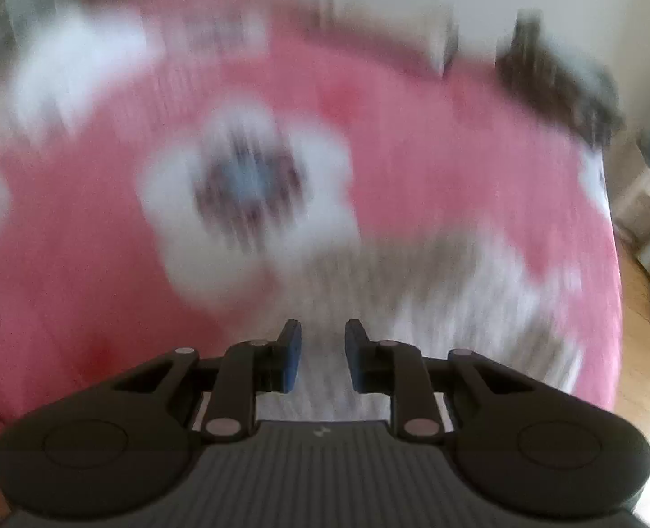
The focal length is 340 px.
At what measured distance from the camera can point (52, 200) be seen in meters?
0.284

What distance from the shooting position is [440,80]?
19.69 inches

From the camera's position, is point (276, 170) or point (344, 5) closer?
point (276, 170)

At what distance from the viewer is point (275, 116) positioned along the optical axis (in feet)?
1.281

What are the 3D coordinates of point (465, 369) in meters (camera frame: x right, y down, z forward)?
(0.036, 0.027, 0.079)

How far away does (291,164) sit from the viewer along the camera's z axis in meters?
0.352

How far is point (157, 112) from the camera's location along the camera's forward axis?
37.4cm

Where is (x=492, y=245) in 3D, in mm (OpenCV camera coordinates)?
(172, -18, 316)

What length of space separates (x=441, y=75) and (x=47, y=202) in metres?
0.633

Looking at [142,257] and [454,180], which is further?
[454,180]

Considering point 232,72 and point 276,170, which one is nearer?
point 276,170

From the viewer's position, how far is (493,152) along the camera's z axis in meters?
0.403

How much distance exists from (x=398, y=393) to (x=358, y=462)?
24 mm

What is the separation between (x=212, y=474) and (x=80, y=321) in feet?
0.888

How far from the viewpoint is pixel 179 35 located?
51.8 centimetres

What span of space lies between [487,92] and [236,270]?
0.539m

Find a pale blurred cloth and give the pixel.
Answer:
(429, 296)

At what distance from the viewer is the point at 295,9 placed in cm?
63.4
